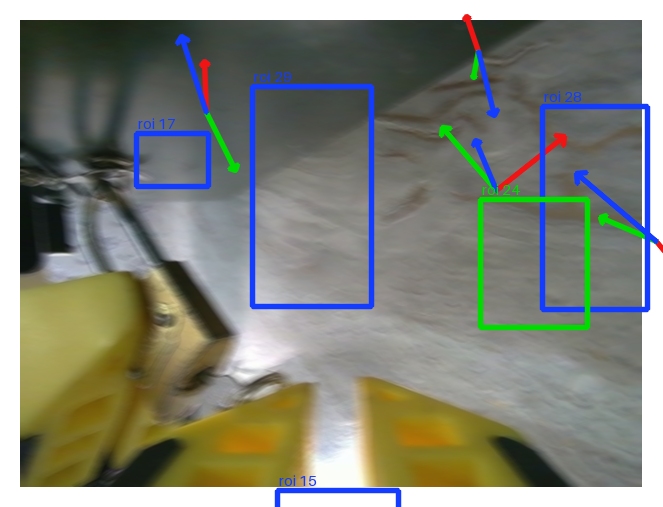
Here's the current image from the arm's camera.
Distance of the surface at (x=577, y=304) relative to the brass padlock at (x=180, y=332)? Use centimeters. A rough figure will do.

approx 9 cm

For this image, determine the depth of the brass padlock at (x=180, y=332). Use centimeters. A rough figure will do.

Roughly 8 cm.

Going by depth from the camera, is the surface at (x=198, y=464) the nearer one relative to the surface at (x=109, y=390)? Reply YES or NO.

YES.

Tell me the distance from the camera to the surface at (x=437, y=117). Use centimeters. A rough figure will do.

About 11 cm from the camera.

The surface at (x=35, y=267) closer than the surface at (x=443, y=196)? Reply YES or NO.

NO.

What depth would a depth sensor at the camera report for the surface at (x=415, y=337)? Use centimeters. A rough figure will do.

13 cm or so.

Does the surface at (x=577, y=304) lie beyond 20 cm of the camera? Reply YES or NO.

NO.

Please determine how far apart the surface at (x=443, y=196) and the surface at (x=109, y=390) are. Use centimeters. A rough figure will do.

Somewhere around 10 cm.

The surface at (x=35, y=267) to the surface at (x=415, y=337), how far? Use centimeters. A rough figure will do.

It comes to 15 cm.

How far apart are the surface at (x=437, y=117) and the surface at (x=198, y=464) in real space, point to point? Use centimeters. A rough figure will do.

About 10 cm, straight-line.

